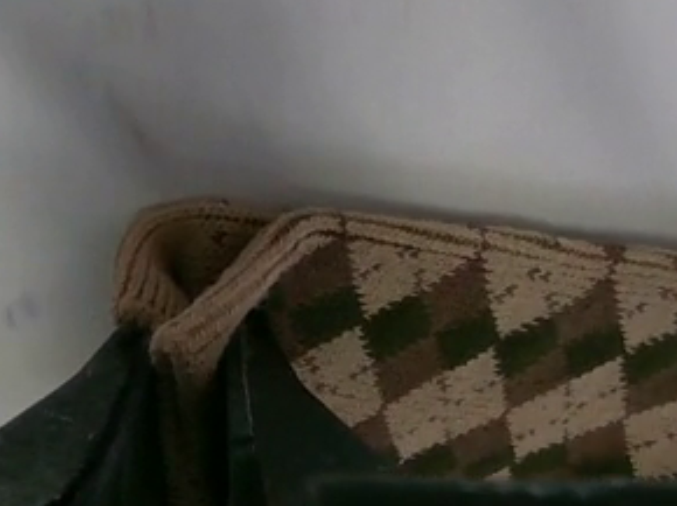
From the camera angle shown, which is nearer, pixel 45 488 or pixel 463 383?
pixel 45 488

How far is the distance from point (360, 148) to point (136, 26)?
0.130ft

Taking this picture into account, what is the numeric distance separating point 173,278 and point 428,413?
0.200 feet

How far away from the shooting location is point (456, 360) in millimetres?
169

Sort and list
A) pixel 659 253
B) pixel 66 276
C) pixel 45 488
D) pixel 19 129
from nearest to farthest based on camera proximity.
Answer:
pixel 45 488 → pixel 19 129 → pixel 66 276 → pixel 659 253

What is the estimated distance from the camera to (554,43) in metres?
0.13

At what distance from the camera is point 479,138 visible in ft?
0.46

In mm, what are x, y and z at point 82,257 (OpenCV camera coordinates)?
(-38, 1, 133)

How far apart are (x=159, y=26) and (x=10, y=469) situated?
0.06 m

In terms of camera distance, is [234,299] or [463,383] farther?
[463,383]

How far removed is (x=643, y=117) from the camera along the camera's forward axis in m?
0.15

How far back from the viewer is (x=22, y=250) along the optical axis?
0.13m

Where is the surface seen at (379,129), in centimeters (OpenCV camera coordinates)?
(0.6, -1.8, 13.3)

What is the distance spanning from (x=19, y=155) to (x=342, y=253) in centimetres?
5.3

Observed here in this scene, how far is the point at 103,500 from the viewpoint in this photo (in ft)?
0.26

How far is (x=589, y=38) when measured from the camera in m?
0.13

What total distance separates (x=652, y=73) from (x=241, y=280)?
0.226 feet

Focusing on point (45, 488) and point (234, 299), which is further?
point (234, 299)

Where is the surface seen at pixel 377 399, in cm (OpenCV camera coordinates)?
(0.6, 2.6, 16.8)

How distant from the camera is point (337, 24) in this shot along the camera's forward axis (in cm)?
11.8

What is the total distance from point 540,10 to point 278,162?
4.1 cm

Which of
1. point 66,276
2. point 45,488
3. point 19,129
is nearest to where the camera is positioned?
point 45,488

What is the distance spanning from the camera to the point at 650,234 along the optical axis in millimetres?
170
